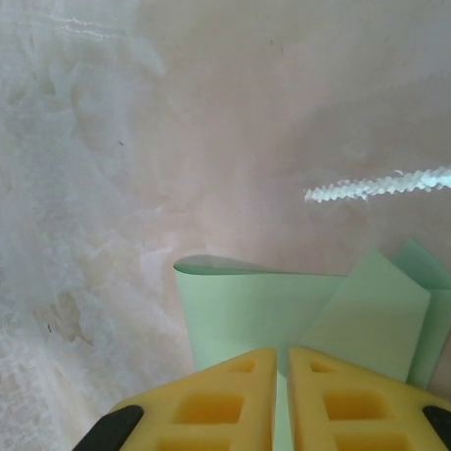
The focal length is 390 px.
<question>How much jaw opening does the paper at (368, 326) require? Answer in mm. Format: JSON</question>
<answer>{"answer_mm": 18}</answer>
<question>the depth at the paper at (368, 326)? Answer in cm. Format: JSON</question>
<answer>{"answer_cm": 7.7}</answer>
